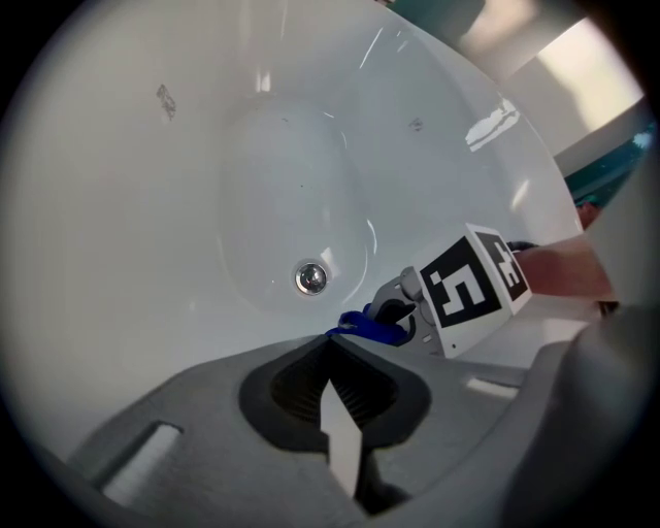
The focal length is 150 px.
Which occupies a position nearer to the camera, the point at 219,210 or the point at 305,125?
the point at 219,210

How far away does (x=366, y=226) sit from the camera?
0.388m

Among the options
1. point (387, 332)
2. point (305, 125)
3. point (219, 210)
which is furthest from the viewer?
point (305, 125)

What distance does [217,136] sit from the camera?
1.072ft

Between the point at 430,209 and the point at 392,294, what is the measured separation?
0.722 feet

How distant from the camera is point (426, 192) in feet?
0.936

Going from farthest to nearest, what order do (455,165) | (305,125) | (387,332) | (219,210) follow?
(305,125), (219,210), (455,165), (387,332)

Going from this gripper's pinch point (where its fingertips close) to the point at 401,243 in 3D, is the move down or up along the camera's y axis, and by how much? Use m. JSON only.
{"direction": "up", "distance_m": 0.094}

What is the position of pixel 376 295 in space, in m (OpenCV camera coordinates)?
(0.066, 0.047, 0.210)

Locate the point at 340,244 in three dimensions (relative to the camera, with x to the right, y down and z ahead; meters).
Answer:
(0.026, -0.041, 0.371)

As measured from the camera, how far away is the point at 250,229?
321 millimetres

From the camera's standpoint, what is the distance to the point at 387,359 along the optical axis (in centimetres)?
6.7

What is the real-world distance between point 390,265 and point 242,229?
34.1 cm

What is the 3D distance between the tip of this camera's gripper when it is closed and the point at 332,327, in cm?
23.3

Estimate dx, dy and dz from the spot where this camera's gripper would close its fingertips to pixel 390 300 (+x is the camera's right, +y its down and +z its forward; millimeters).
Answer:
(68, -4, 77)

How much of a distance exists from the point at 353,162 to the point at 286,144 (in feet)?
0.684

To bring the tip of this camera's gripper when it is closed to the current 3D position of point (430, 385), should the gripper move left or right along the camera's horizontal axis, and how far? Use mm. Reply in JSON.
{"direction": "right", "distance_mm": 30}

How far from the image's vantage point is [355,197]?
405mm

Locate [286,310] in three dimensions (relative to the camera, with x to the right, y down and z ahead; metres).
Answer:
(-0.091, 0.102, 0.309)

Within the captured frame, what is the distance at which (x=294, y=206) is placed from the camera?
36.1 cm

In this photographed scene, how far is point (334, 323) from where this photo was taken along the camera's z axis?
0.328m

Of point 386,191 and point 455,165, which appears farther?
point 386,191

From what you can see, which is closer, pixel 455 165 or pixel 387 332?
pixel 387 332

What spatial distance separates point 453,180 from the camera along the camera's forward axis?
24.0cm

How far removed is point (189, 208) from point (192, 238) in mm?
79

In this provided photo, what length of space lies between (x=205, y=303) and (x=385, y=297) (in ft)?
1.118

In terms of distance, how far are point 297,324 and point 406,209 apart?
0.347 m
